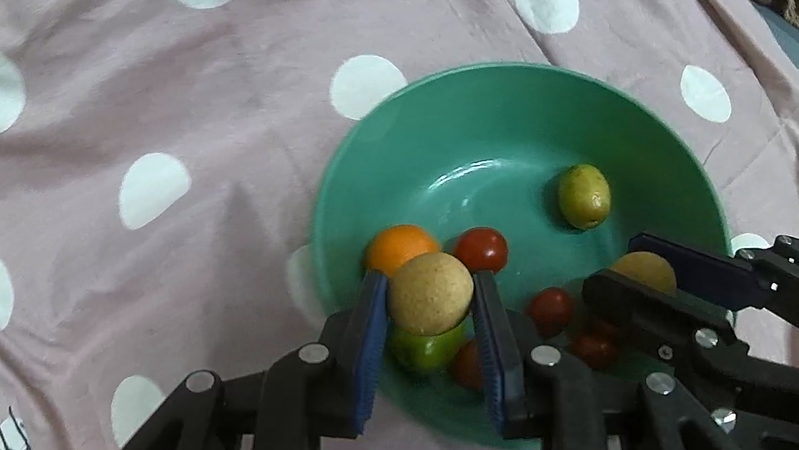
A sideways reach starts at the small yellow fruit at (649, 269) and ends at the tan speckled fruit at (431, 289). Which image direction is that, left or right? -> Left.
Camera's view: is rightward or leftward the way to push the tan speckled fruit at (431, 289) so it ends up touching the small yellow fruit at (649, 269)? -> Rightward.
